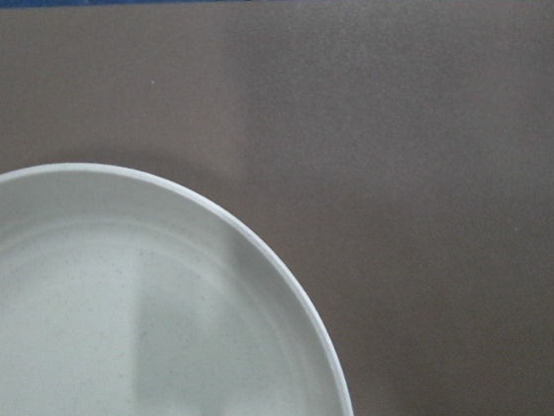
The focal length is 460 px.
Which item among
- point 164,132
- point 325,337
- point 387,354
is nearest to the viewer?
point 325,337

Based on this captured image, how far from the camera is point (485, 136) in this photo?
17.4 cm

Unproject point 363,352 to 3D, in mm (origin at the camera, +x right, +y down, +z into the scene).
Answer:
(32, 54, 172)

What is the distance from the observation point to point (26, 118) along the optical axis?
20.0cm

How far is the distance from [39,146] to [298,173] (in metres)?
0.11

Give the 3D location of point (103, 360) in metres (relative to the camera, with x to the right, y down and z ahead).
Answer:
(-0.066, 0.058, 0.175)

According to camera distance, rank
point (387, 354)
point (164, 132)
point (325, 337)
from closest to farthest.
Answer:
point (325, 337), point (387, 354), point (164, 132)

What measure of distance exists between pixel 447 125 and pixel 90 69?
149 millimetres

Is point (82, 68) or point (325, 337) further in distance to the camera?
point (82, 68)

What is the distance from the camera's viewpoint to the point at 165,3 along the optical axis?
196 millimetres

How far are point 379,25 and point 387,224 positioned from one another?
7.9 cm

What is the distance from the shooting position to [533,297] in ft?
0.54

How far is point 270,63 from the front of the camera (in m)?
0.19

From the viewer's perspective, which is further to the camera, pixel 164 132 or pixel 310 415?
pixel 164 132

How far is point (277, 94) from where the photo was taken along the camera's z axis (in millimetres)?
186

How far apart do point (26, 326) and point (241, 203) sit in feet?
0.32

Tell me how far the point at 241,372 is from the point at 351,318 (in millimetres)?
46

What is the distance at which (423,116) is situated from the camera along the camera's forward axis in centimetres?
17.8

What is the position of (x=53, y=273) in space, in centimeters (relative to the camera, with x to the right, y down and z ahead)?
(-8.8, 2.6, 18.1)

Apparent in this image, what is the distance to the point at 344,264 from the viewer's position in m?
0.18

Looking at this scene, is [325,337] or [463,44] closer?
[325,337]

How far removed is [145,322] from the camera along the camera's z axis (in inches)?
6.88

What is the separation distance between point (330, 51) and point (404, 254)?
8.5 centimetres
